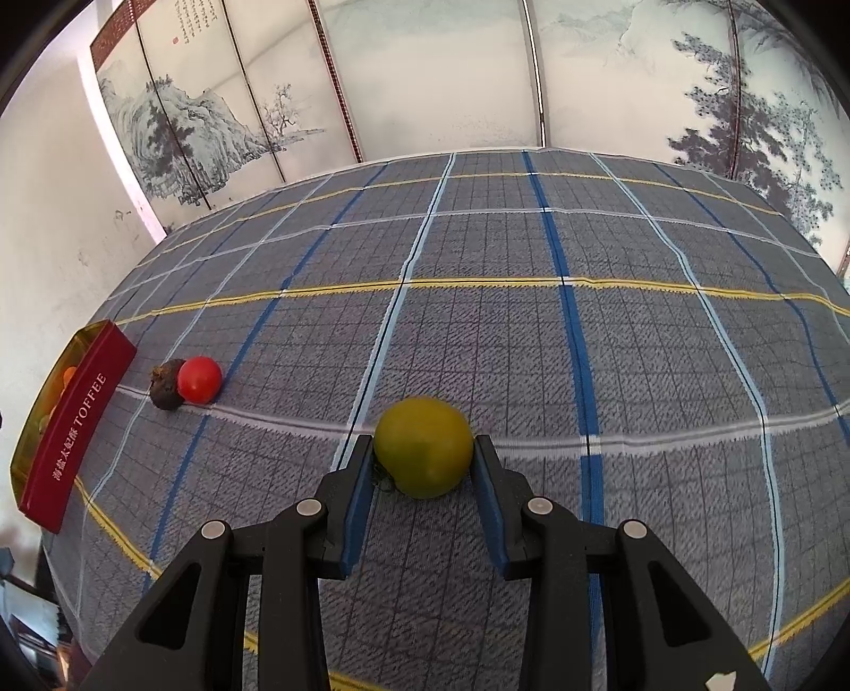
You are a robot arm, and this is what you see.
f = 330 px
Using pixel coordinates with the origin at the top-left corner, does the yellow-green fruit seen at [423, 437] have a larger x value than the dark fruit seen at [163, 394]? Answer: yes
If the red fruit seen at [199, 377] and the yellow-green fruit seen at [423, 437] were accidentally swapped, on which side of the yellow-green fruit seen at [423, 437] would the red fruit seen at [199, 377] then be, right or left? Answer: right
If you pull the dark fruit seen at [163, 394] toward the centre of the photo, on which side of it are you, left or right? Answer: right
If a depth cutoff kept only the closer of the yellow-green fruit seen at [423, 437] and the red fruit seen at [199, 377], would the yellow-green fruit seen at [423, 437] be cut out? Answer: no
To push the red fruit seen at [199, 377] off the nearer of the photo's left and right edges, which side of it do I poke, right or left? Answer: right
